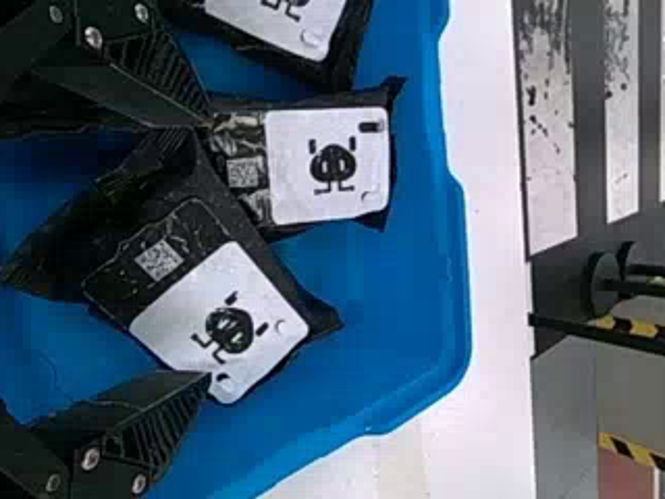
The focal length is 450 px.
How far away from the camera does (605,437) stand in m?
2.202

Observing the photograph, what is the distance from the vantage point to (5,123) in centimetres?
16.6

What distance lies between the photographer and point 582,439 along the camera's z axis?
2.155 metres

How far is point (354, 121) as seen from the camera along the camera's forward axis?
0.223 meters

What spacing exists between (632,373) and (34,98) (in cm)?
253.2

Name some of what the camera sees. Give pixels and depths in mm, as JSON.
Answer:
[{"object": "tilted packet", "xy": [221, 321], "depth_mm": 206}]

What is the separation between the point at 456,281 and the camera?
249mm

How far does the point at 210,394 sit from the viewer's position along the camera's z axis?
21.5 cm

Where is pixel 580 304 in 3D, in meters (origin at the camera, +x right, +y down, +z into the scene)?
(1.191, 0.264, 2.049)

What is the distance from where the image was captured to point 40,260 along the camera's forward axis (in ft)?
0.580

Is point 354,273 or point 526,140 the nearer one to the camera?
point 354,273

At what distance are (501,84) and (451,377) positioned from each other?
0.854 ft

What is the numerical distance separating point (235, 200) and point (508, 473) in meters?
0.398

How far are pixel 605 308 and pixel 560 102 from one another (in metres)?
1.060

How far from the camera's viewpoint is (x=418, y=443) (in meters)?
0.351

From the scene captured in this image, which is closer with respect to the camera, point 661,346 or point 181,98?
point 181,98

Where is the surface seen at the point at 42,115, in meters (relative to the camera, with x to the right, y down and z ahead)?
(-0.102, -0.048, 0.168)

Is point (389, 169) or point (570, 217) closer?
point (389, 169)
